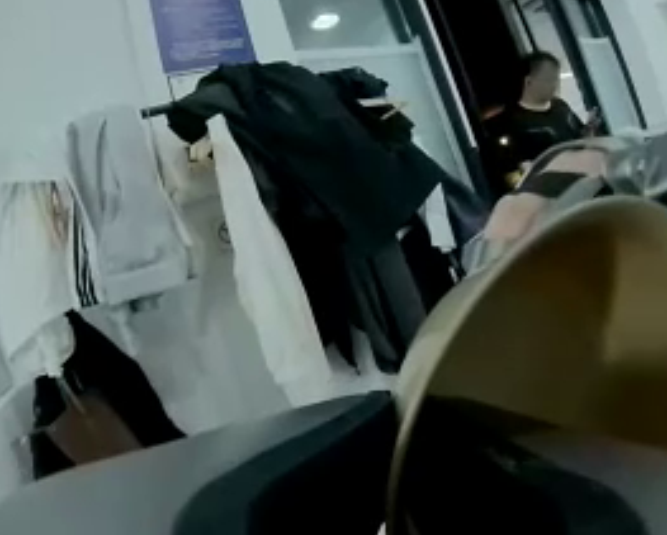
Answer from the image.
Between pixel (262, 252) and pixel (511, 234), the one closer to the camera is pixel (511, 234).
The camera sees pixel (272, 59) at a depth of 1142 mm.
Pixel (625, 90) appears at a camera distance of 2846 mm.
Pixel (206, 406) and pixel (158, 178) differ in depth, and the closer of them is pixel (158, 178).
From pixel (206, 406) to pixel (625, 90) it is 4234 mm.
